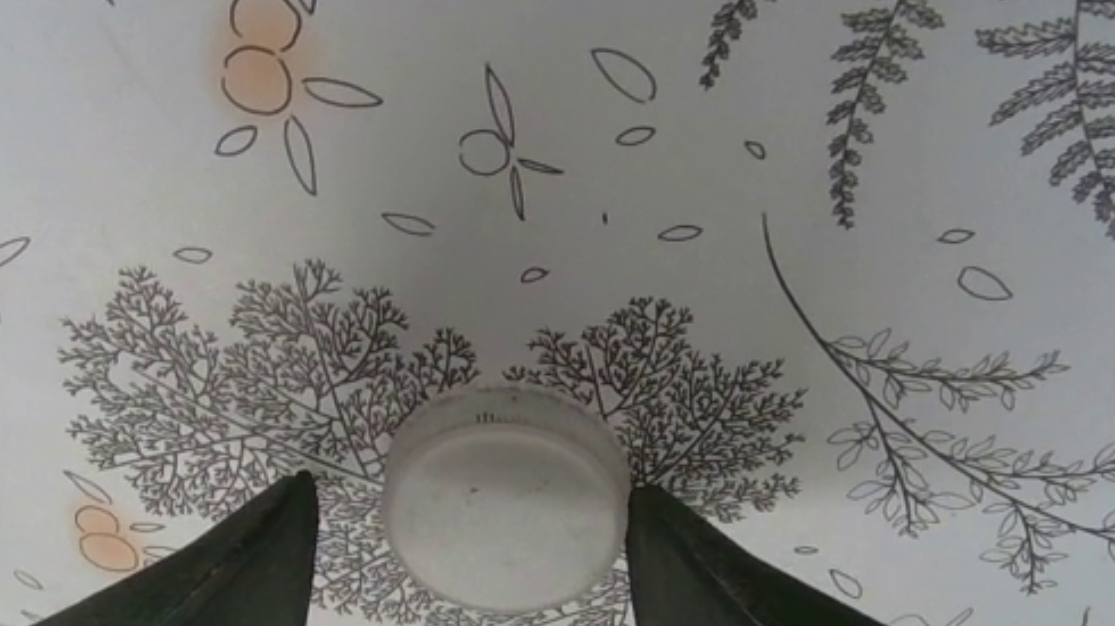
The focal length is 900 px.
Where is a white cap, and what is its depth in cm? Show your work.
Position in the image: (501, 497)
Opposite edges: (385, 497), (626, 505)
Span in pixels = sqrt((626 - 385)^2 + (505 - 497)^2) = 241 px
Actual span ≈ 3.8 cm
Depth = focal length * actual span / span in pixels = 900 * 3.8 / 241 = 14.2 cm
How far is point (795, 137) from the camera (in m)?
0.12
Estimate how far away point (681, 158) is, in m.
0.12
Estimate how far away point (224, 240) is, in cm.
13.1
